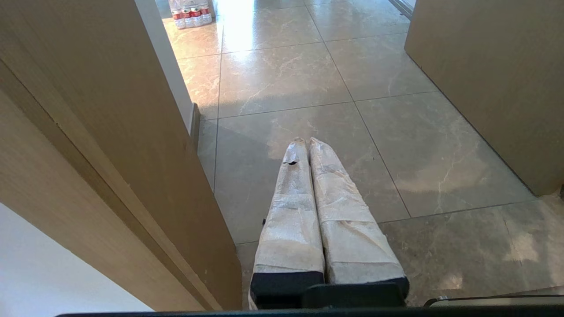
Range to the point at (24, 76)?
6.8 in
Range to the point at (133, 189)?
10.3 in
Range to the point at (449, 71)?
47.1 in
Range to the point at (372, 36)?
66.9 in
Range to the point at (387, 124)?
45.5 in
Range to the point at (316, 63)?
59.6 in
